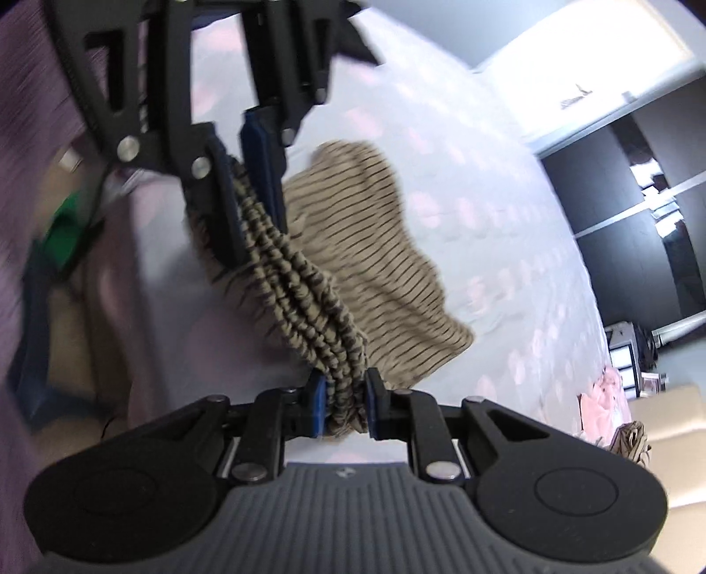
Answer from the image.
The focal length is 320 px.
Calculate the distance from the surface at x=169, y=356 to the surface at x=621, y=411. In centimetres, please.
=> 183.2
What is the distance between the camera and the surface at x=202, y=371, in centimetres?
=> 27.7
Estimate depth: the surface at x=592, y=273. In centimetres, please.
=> 178.6
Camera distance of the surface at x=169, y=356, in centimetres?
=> 26.4
